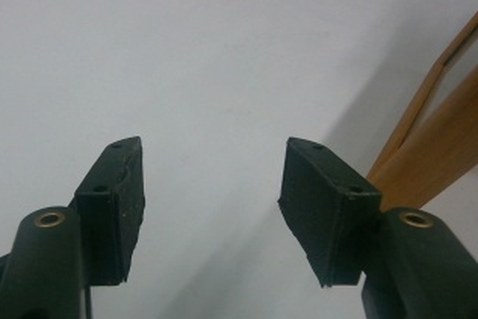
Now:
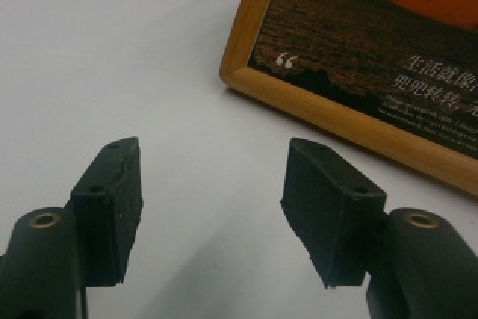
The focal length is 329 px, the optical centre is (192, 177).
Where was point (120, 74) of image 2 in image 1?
[101, 98]
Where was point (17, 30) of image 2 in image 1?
out of view
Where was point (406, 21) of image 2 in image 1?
moved
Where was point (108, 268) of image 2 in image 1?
on the gripper
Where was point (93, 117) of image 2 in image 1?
[73, 142]
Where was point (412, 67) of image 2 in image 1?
moved
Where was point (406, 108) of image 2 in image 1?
moved
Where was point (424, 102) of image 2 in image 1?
moved
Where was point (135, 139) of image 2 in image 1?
on the gripper
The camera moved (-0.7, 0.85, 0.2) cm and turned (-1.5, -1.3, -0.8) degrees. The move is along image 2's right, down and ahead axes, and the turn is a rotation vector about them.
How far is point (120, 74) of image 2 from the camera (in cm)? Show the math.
Same point in image 1: (101, 98)
Lens distortion: small
Without the rotation = (101, 98) rotated by (1.5, 1.3, 0.8) degrees = (110, 88)
Disparity in y = 88 − 74 = 14 px
Pixels from centre = 88 − 177 = -89 px
Depth = (focal length × move down − pixels from centre × move ahead) ÷ disparity = (329 × 0.85 − (-89) × 0.2) ÷ 14 = (279.65 − (-17.8)) ÷ 14 = 297.45 ÷ 14 = 21.2 cm
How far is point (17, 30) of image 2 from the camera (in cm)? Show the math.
Same point in image 1: out of view, so can't triangulate
Estimated depth ≈ 23.8 cm
